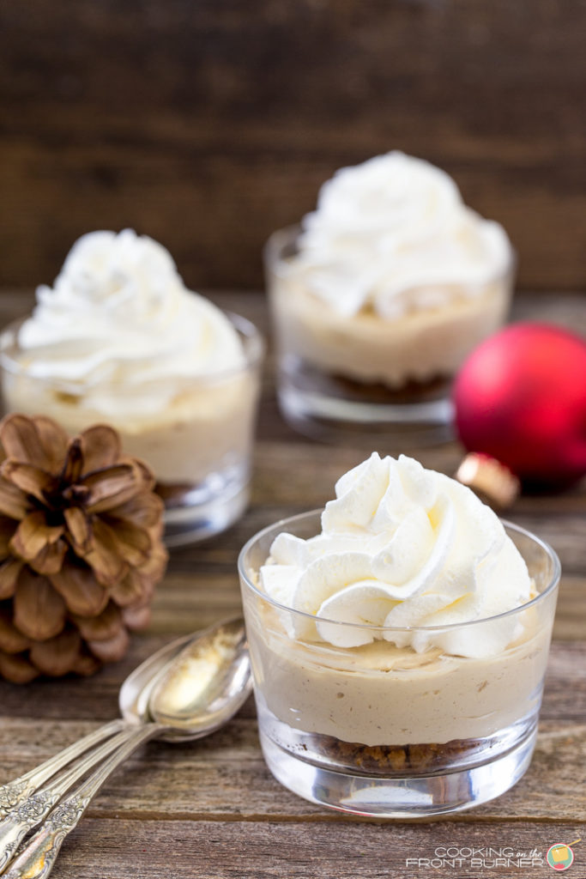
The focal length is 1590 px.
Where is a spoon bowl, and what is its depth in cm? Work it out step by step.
Position in the image: (203, 683)
Edge pixels: (161, 738), (244, 623)
Size in the image = sqrt((244 - 161)^2 + (738 - 623)^2) = 142 px
Physical size ≈ 4.0 cm
Depth = focal length * physical size / size in the image = 1590 * 4.0 / 142 = 44.8 cm
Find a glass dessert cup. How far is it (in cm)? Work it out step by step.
Position in the image: (396, 698)
Edge pixels: (256, 693), (539, 706)
Size in the image = sqrt((539 - 256)^2 + (706 - 693)^2) = 283 px
Physical size ≈ 7.1 cm
Depth = focal length * physical size / size in the image = 1590 * 7.1 / 283 = 39.9 cm
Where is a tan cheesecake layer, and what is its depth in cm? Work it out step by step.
Position in the image: (397, 688)
Edge pixels: (257, 685), (537, 690)
Size in the image = sqrt((537 - 257)^2 + (690 - 685)^2) = 280 px
Physical size ≈ 6.9 cm
Depth = focal length * physical size / size in the image = 1590 * 6.9 / 280 = 39.2 cm
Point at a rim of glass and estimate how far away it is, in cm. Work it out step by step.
Position in the image: (404, 627)
Edge pixels: (238, 572), (557, 585)
Size in the image = sqrt((557 - 238)^2 + (585 - 572)^2) = 319 px
Physical size ≈ 8.3 cm
Depth = focal length * physical size / size in the image = 1590 * 8.3 / 319 = 41.4 cm
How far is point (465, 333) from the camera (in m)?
0.636
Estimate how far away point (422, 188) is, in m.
0.647
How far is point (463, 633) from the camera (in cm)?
38.7
